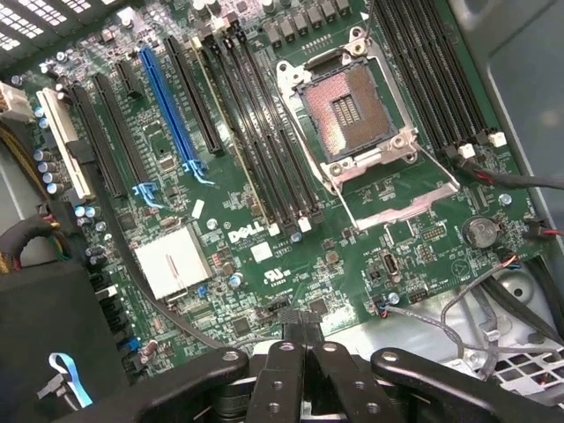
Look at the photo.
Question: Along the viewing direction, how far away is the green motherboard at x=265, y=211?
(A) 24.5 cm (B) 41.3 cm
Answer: A

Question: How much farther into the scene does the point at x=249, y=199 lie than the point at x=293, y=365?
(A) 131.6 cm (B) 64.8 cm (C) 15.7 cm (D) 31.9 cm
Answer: C

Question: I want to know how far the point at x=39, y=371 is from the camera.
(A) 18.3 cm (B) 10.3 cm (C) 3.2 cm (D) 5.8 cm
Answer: A

